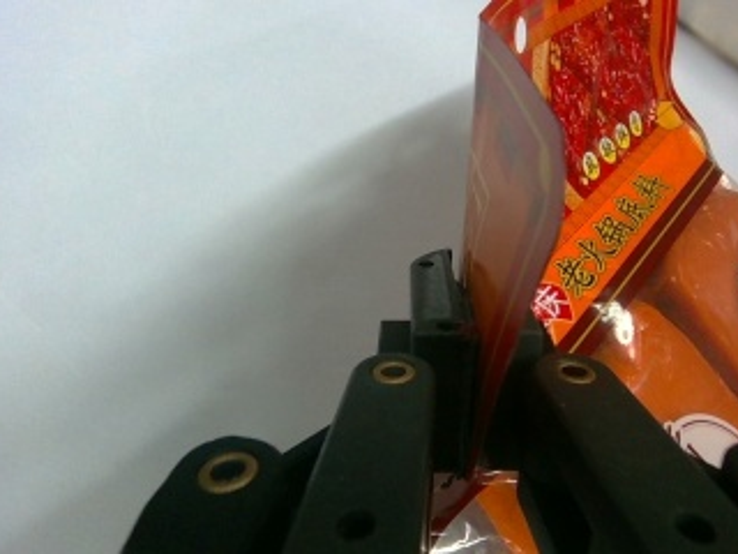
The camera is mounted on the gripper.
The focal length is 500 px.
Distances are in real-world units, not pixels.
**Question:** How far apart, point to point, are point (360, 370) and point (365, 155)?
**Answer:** 137 millimeters

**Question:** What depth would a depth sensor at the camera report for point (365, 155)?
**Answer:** 198 millimeters

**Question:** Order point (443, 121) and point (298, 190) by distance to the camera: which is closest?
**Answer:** point (298, 190)

